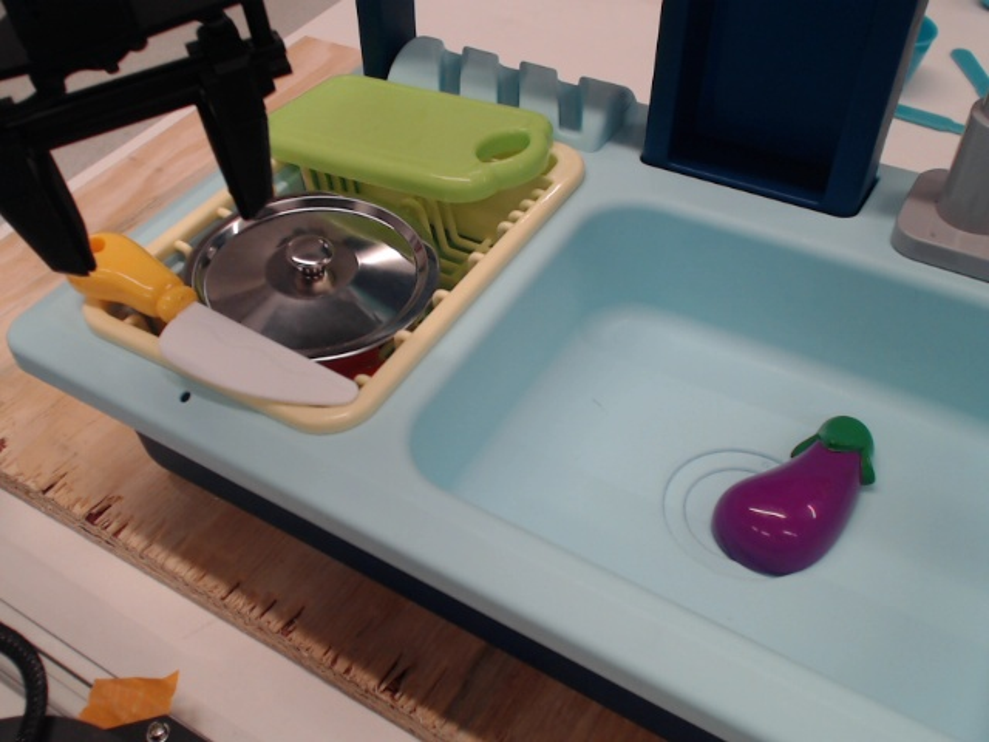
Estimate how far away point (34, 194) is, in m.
0.257
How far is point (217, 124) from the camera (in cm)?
26.6
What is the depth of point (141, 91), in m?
0.260
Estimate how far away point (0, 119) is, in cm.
25.4
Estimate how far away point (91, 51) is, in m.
0.239
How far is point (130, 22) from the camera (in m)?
0.242
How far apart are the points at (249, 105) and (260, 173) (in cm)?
2.3
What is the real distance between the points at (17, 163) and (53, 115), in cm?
1.7
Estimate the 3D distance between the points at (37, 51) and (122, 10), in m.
0.024
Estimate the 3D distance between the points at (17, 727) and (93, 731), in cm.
2.2
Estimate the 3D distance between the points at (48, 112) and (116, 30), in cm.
3.3
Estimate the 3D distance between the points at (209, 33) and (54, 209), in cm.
6.6
